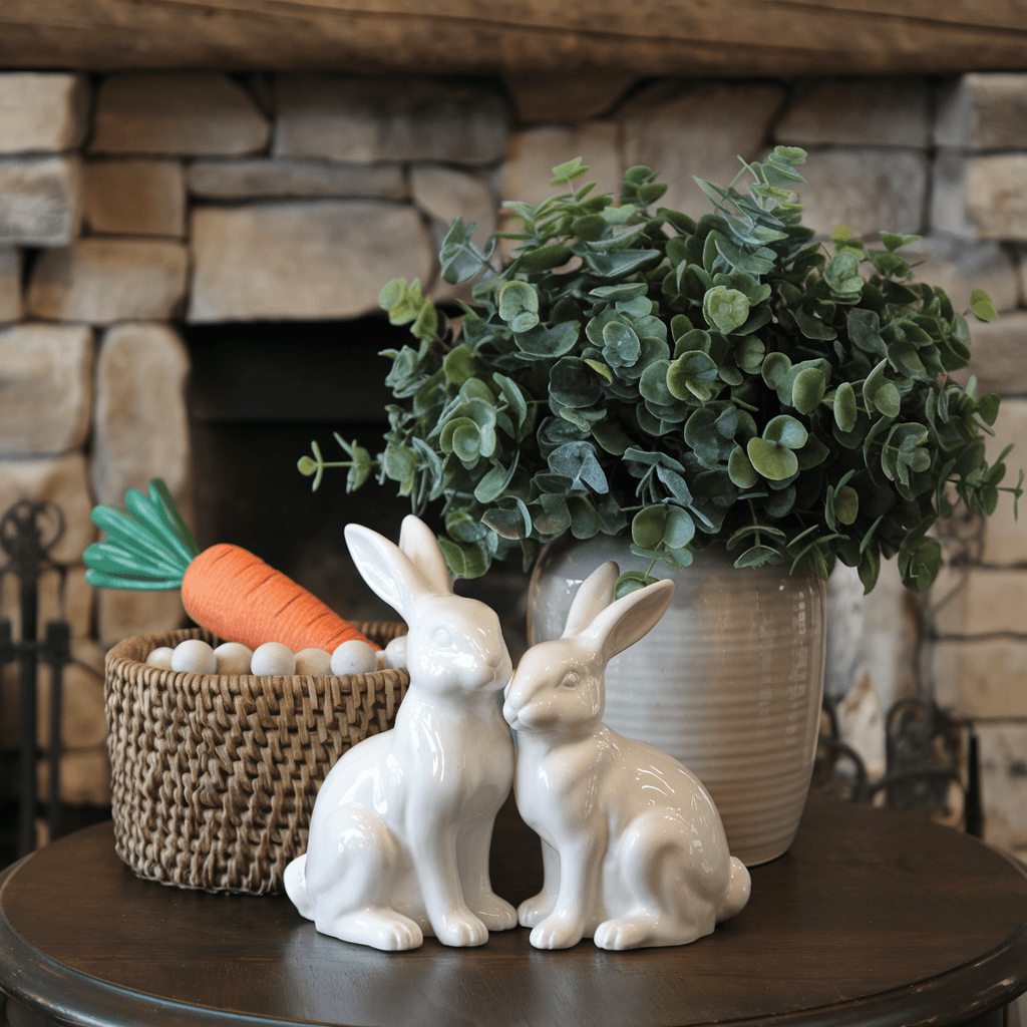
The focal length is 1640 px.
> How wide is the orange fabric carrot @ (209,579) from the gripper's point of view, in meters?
0.048 m
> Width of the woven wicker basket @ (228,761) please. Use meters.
0.171 m
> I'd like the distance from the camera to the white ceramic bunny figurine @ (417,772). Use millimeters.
783 mm
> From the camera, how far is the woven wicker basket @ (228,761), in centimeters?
85.9 cm
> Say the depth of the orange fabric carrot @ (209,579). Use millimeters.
979 mm
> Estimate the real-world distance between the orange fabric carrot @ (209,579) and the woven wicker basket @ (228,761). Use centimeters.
15.4 cm
